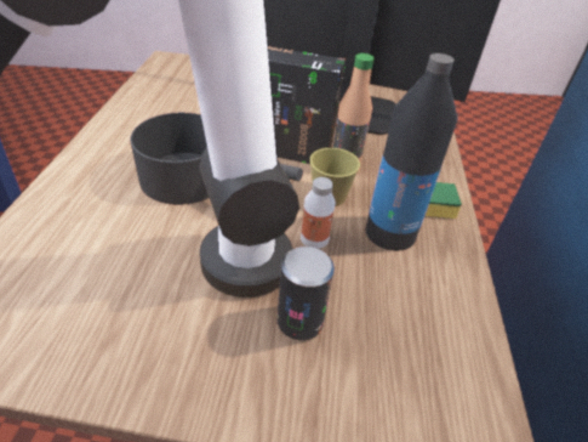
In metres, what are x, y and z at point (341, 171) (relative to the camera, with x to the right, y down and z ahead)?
(0.089, -0.093, 0.872)

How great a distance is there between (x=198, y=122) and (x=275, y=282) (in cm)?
38.8

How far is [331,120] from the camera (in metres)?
0.872

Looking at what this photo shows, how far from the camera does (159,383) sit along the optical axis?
0.571 meters

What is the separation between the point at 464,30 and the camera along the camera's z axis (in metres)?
0.941

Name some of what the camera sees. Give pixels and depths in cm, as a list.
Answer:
- cup (337, 166): 87.1 cm
- bottle (355, 109): 83.2 cm

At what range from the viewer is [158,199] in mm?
822

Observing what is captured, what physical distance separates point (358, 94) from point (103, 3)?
1.693 ft

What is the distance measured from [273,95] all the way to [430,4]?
371 mm

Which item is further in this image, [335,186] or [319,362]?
[335,186]

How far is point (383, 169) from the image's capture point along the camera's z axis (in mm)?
707

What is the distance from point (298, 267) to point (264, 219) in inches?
3.13

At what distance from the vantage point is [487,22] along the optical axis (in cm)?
91.9

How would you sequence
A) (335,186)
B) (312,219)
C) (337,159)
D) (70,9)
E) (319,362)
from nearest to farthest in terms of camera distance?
(70,9), (319,362), (312,219), (335,186), (337,159)

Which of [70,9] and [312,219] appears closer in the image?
[70,9]

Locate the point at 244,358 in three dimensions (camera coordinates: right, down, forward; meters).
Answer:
(-0.065, 0.180, 0.607)

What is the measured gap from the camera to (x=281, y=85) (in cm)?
85.1

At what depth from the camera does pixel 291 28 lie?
1.036 m
